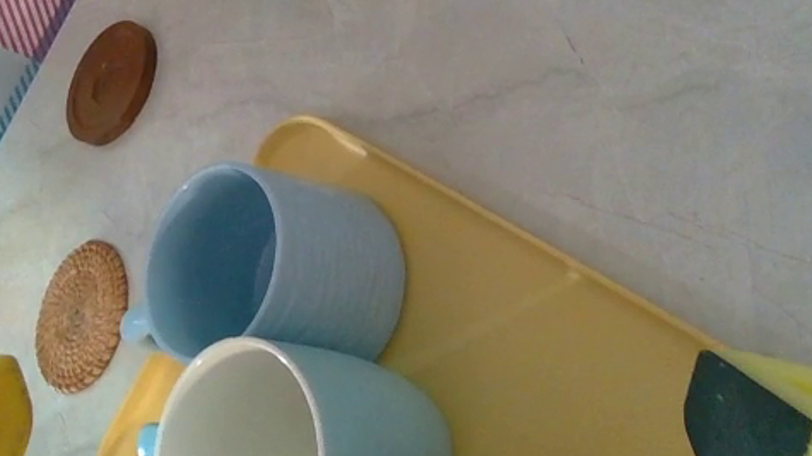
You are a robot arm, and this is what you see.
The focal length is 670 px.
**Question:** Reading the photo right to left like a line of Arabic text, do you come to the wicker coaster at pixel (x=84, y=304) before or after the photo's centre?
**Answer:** after

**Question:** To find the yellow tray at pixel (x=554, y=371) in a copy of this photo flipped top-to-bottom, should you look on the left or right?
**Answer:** right

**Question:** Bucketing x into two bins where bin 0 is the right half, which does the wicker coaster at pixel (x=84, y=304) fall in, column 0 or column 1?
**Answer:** column 1

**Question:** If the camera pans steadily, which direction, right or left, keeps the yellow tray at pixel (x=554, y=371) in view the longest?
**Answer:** right

